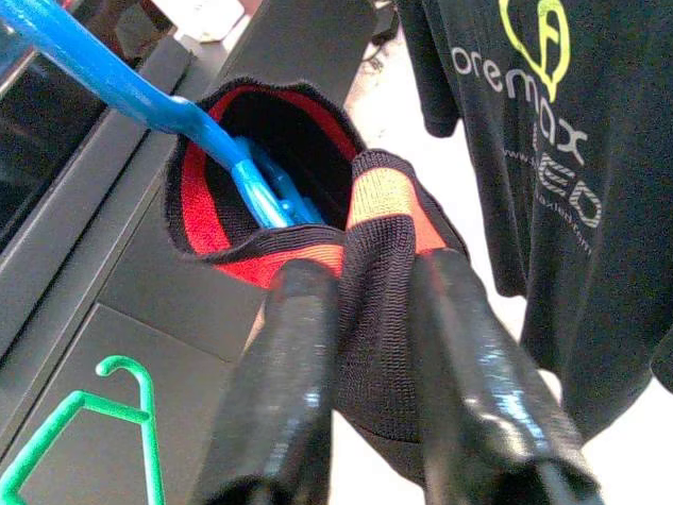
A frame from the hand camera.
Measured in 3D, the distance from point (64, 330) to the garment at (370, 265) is 26.7 inches.
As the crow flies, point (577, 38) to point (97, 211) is 32.3 inches.
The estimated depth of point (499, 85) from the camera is 14.3 inches.
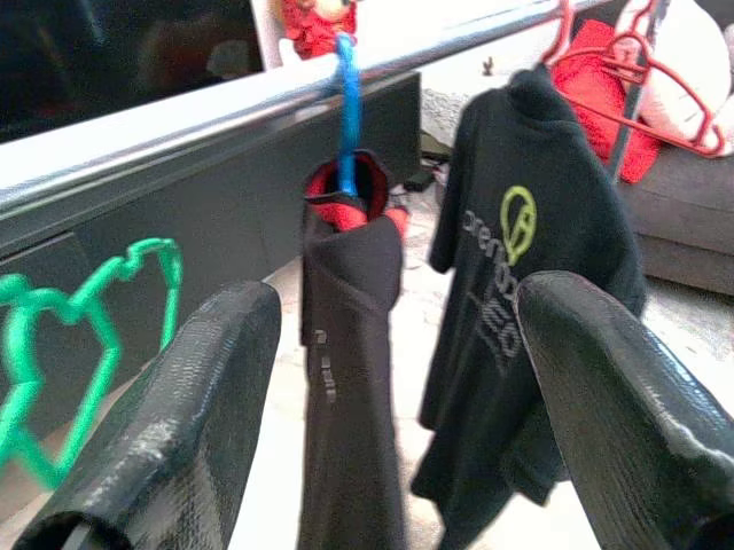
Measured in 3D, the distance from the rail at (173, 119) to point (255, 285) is 3.7 inches.
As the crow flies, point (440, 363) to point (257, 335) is 25.0 inches.
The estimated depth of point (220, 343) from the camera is 2.8 inches.
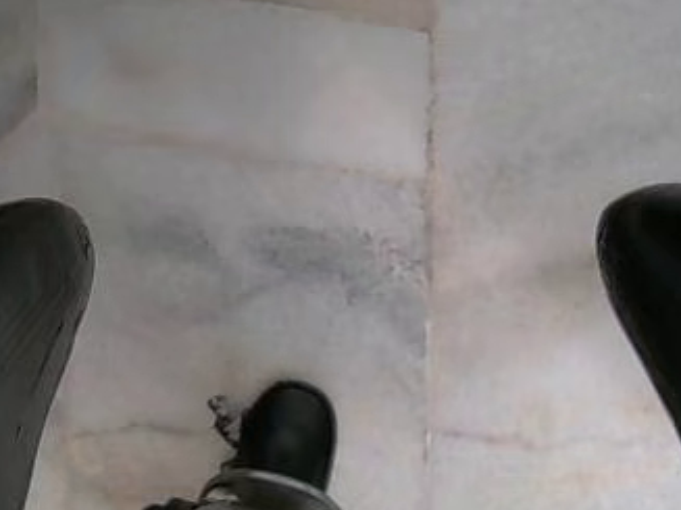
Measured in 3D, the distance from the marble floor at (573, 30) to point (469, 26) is 2.9 inches.
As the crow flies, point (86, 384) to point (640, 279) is 22.8 inches.
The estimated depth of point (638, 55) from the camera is 24.9 inches.
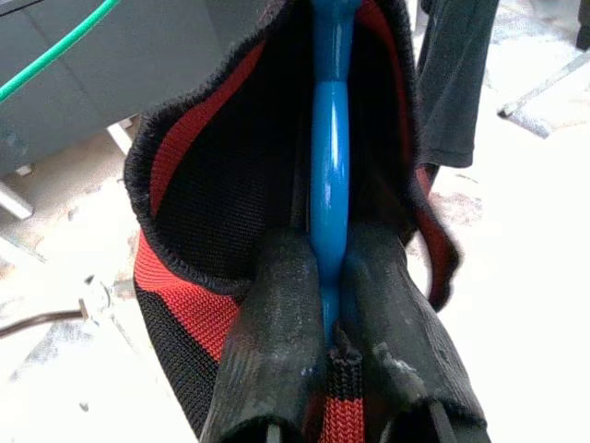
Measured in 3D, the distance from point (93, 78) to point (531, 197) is 43.3 inches.
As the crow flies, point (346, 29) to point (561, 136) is 46.3 inches.
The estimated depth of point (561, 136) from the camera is 39.4 inches.
